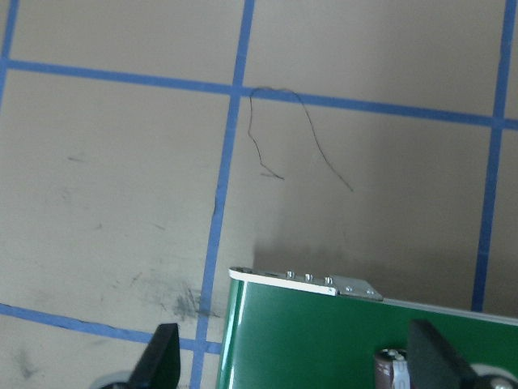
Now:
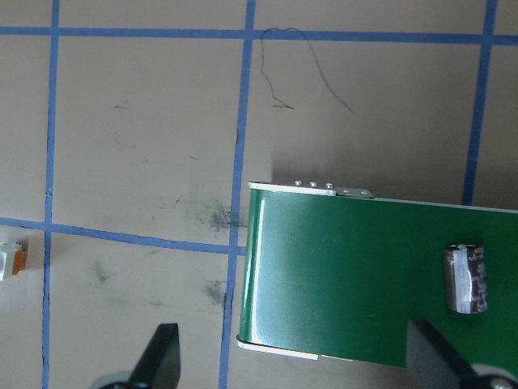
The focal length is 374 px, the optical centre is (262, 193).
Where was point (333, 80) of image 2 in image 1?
[331, 151]
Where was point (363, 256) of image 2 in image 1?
[367, 372]
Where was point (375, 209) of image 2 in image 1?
[384, 314]
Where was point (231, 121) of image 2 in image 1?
[209, 188]
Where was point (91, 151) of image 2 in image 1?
[32, 210]
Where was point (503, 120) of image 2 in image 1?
[516, 211]
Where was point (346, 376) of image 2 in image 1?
out of view
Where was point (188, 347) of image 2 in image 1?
out of view
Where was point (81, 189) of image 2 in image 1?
[12, 256]
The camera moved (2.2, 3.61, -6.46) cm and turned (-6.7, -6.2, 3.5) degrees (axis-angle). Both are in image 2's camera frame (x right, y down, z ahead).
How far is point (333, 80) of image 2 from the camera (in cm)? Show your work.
Match in image 1: (331, 151)
Lens distortion: small
Without the rotation = (331, 151) rotated by (6.7, 6.2, -3.5) degrees = (372, 99)
Shift in x = 372 - 333 = 39 px
Pixels from centre = 372 - 262 = 110 px
Depth = (focal length * move right - pixels from centre * move ahead) / shift = (374 * 2.2 - 110 * (-6.46)) / 39 = (822.8 - (-710.6)) / 39 = 1533.4 / 39 = 39.3 cm
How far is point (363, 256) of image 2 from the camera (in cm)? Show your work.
Match in image 1: (367, 372)
Lens distortion: small
Without the rotation = (367, 372) rotated by (6.7, 6.2, -3.5) degrees = (416, 319)
Shift in y = 319 - 256 = 63 px
Pixels from centre = 319 - 193 = 126 px
Depth = (focal length * move down - pixels from centre * move ahead) / shift = (374 * 3.61 - 126 * (-6.46)) / 63 = (1350.14 - (-813.96)) / 63 = 2164.1 / 63 = 34.4 cm
